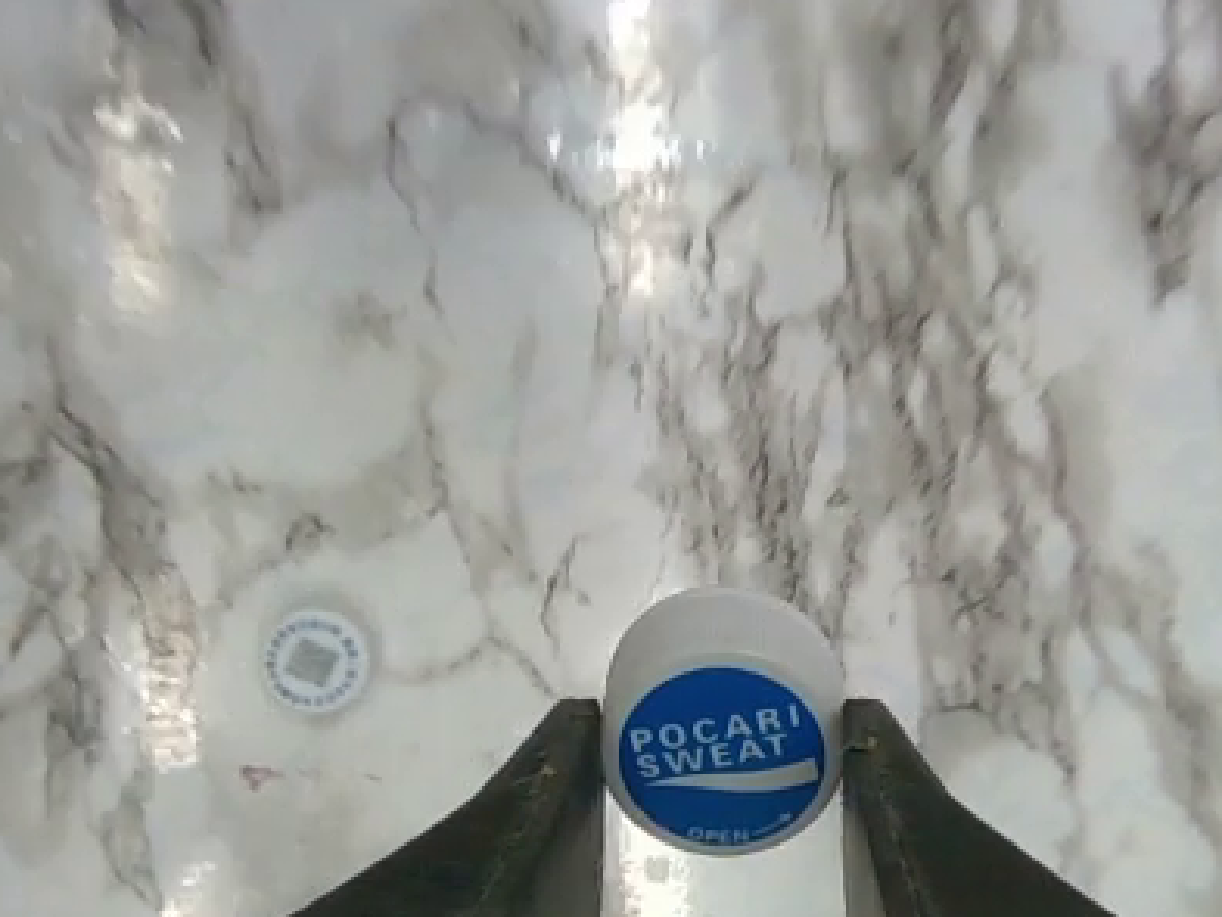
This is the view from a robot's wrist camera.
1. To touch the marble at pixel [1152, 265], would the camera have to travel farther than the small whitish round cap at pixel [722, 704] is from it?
yes
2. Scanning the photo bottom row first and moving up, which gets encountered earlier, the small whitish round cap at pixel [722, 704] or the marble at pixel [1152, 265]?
the small whitish round cap
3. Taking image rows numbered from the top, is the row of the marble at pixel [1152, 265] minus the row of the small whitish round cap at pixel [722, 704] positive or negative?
negative
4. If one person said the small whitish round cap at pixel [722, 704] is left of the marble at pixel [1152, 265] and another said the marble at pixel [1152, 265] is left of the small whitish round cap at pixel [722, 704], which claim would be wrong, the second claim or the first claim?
the second claim
